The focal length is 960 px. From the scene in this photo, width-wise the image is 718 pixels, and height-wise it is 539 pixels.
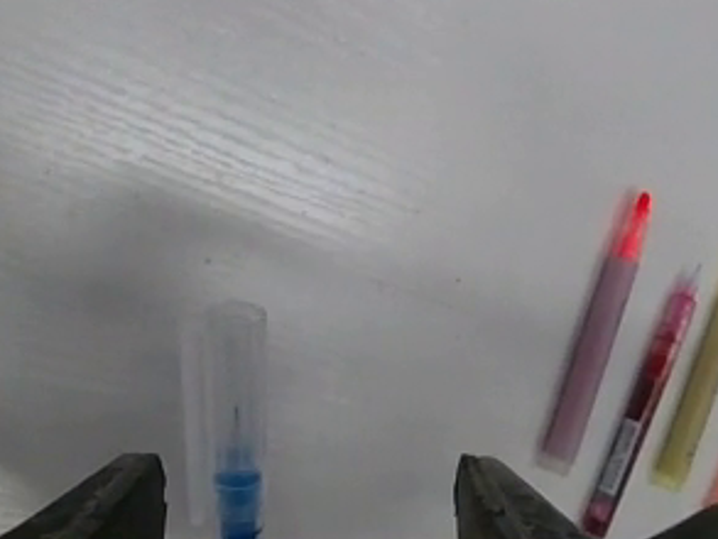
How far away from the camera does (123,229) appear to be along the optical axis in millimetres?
252

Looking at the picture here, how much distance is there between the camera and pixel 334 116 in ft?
0.922

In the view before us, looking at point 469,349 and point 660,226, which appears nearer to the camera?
point 469,349

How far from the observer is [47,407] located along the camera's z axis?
24.7 centimetres

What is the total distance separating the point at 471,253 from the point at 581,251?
0.160 ft

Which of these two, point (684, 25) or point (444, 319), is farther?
point (684, 25)

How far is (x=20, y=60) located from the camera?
0.765ft

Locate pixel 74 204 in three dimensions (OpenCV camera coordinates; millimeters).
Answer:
(-72, -16, 245)

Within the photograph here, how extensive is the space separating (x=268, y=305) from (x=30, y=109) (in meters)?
0.084

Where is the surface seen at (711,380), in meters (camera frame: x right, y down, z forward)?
(0.140, 0.044, 0.379)

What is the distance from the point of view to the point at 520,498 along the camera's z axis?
118mm

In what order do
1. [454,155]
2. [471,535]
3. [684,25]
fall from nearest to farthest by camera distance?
[471,535] < [454,155] < [684,25]

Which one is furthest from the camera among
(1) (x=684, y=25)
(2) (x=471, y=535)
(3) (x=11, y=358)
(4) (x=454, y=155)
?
(1) (x=684, y=25)

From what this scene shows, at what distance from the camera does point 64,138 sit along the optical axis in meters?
0.241

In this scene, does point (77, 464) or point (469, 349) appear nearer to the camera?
point (77, 464)

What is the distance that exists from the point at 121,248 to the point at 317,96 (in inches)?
2.79

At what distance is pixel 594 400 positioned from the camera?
355mm

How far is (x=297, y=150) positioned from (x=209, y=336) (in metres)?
0.058

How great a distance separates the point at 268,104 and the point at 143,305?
2.56 inches

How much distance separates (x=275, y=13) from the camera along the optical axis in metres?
0.267

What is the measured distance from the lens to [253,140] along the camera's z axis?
268 mm

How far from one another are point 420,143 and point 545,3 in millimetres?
64

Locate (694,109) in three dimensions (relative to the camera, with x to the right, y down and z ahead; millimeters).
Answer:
(123, -58, 360)
